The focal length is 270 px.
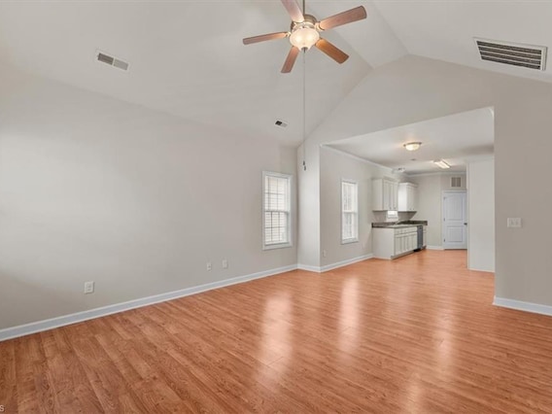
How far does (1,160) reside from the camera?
289 centimetres

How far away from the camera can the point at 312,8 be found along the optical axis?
355 cm

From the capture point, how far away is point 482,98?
3938mm

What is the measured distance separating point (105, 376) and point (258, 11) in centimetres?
408

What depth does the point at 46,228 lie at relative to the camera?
3.15 meters

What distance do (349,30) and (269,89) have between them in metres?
1.45

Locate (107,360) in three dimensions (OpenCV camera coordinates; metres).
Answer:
(-1.53, 1.39, 2.45)

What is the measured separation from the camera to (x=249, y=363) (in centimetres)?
236

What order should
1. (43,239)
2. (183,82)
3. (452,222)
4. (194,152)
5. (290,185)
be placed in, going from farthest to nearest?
(452,222) → (290,185) → (194,152) → (183,82) → (43,239)

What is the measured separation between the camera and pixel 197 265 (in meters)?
4.57

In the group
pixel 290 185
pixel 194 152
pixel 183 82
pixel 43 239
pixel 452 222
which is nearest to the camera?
pixel 43 239

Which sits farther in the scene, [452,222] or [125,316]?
[452,222]

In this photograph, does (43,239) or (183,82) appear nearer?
(43,239)

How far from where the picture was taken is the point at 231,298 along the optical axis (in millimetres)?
4206

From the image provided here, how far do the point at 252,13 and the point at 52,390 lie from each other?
4164 millimetres

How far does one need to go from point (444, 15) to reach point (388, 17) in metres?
0.85

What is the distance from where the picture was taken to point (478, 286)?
4790 millimetres

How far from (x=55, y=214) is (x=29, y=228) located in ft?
0.93

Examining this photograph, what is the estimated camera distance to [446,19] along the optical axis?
2.97m

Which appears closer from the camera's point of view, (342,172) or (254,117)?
(254,117)

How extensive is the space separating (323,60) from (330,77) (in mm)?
463

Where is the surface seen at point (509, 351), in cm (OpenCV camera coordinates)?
(217, 134, 254)

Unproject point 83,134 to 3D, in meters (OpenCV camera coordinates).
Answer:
(-2.45, -0.92, 3.42)
